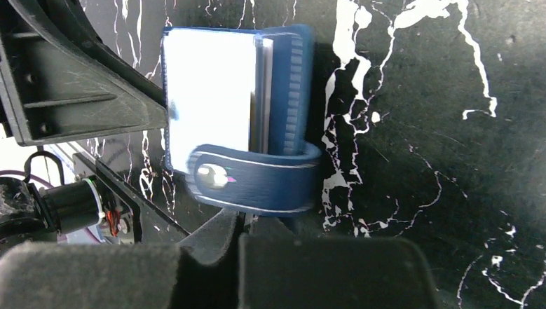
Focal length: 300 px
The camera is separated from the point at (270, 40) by 5.6 in.
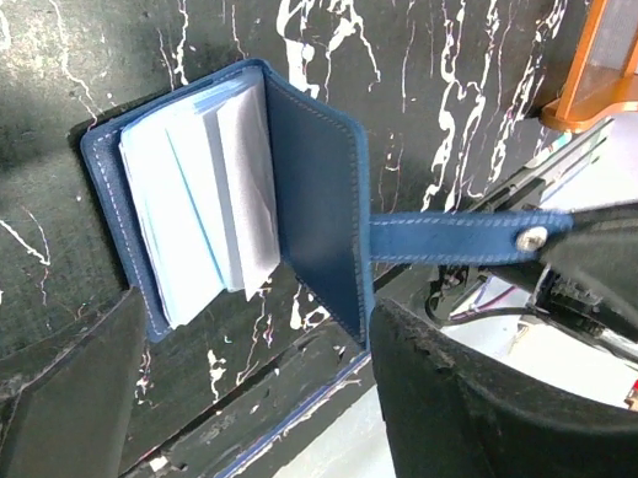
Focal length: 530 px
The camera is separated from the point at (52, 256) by 7.2 in.
